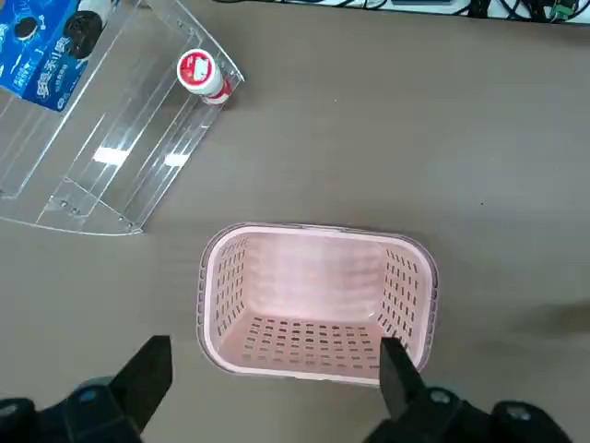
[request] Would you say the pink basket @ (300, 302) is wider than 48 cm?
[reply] Nope
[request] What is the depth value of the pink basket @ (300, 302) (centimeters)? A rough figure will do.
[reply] 62 cm
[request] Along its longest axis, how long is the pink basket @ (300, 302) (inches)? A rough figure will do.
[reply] 12 in
